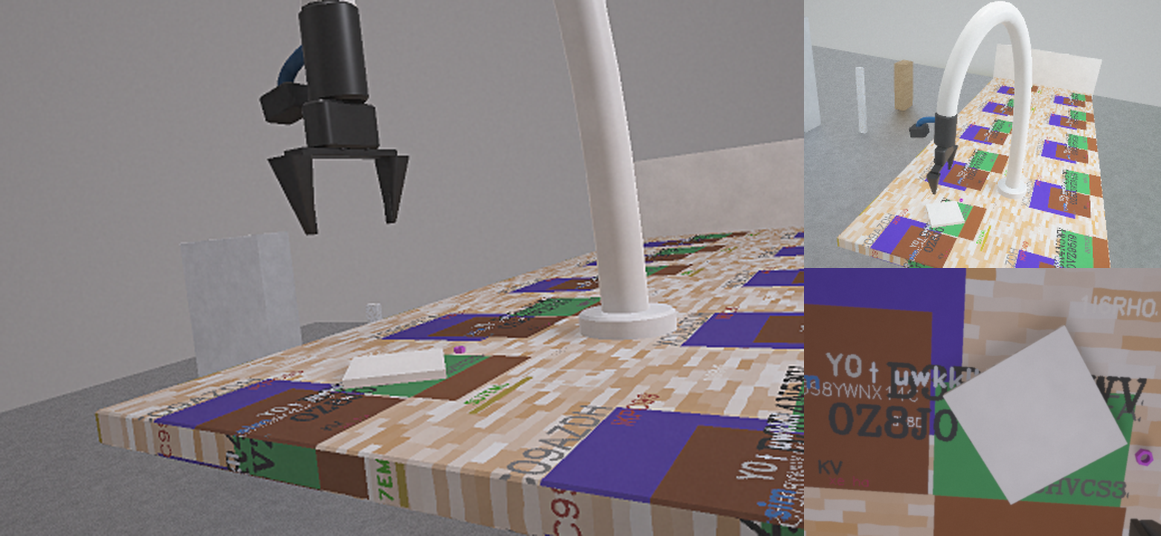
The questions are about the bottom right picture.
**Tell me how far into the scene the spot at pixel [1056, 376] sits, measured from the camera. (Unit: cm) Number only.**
22

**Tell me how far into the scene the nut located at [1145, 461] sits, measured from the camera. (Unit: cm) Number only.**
24

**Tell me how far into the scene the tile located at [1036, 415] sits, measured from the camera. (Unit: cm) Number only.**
23

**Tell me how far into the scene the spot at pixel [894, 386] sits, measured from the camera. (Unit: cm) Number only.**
24

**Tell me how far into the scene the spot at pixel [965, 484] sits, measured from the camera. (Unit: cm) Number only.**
25

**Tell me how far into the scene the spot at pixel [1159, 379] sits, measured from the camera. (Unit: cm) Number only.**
23

